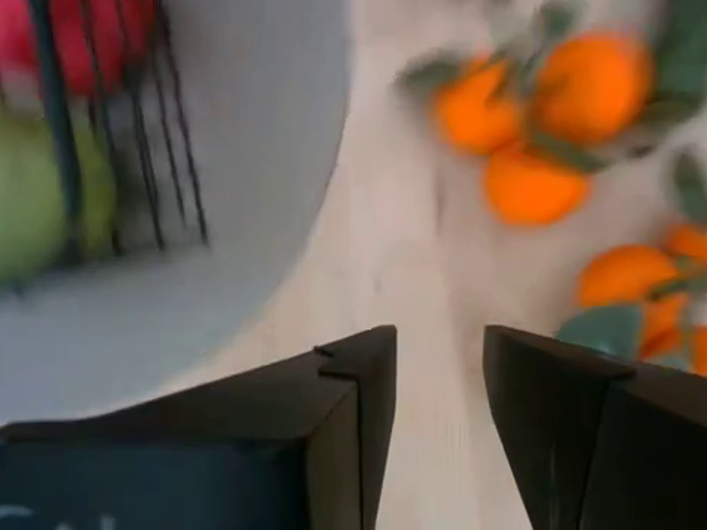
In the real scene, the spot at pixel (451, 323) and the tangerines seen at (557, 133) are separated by 0.102 metres, point to point.
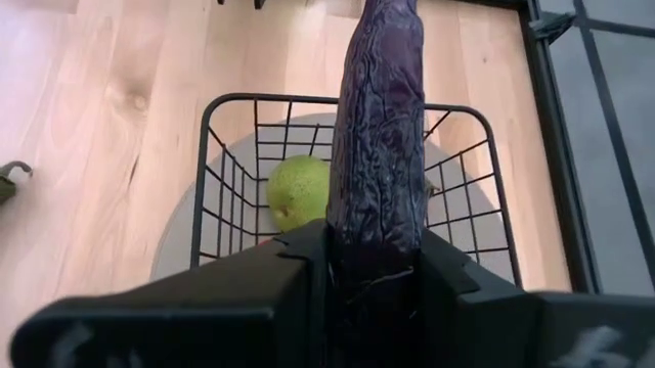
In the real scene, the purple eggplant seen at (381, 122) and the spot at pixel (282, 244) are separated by 0.039 metres, point to point.
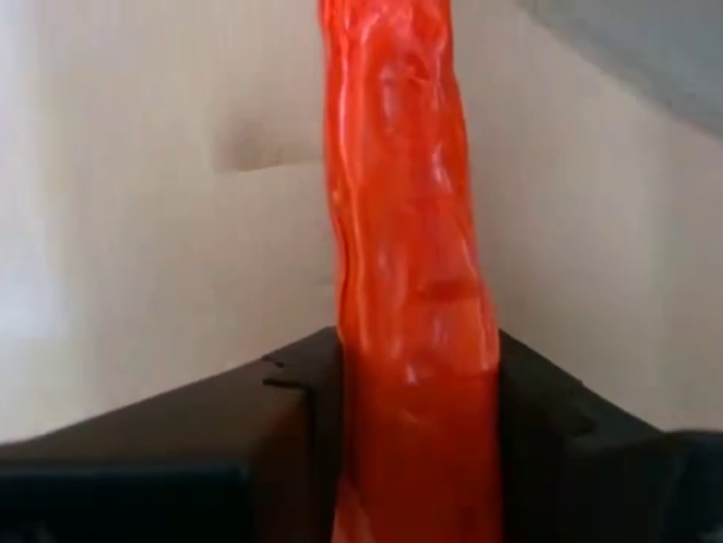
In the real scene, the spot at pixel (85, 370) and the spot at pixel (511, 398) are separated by 0.108 metres, point to point.
